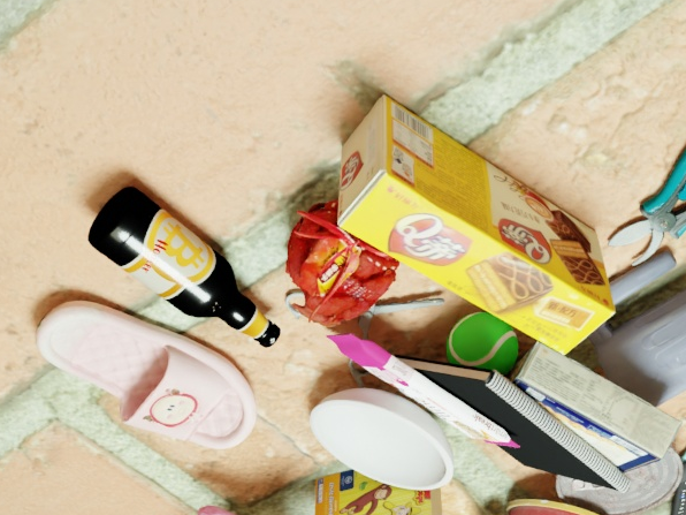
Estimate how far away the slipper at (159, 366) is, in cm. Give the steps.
Edges: (37, 334), (256, 419)
Actual span across the line of sight ≈ 21.8 cm
Apparent span = √((256 - 37)² + (419 - 334)²) = 235 px
Focal length ≈ 1060 px
Depth = focal length · actual span / apparent span = 1060 · 21.8 / 235 = 98.3 cm
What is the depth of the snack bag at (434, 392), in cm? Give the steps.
Edges: (336, 335), (511, 446)
Actual span across the line of sight ≈ 19.1 cm
Apparent span = √((511 - 336)² + (446 - 335)²) = 207 px
Depth = focal length · actual span / apparent span = 1060 · 19.1 / 207 = 97.8 cm
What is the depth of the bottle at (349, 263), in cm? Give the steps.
Edges: (299, 212), (383, 294)
Actual span across the line of sight ≈ 9.6 cm
Apparent span = √((383 - 299)² + (294 - 212)²) = 117 px
Depth = focal length · actual span / apparent span = 1060 · 9.6 / 117 = 87.0 cm
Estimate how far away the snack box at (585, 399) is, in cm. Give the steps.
Edges: (520, 363), (665, 453)
Actual span across the line of sight ≈ 15.5 cm
Apparent span = √((665 - 520)² + (453 - 363)²) = 171 px
Depth = focal length · actual span / apparent span = 1060 · 15.5 / 171 = 96.1 cm
